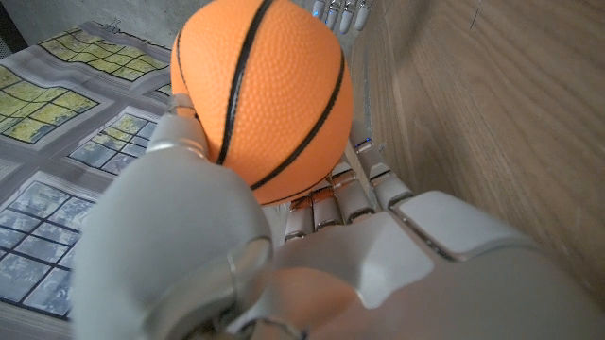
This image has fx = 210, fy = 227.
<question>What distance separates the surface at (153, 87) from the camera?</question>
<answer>25.0 inches</answer>
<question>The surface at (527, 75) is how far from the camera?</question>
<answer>6.1 inches</answer>
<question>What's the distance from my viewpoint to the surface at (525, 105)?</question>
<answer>5.9 inches</answer>
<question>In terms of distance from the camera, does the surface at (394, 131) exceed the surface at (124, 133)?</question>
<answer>no</answer>
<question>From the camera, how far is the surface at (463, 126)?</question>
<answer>7.7 inches</answer>
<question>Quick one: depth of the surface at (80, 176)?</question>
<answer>17.0 inches</answer>
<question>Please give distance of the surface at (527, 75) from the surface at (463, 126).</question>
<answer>1.9 inches</answer>
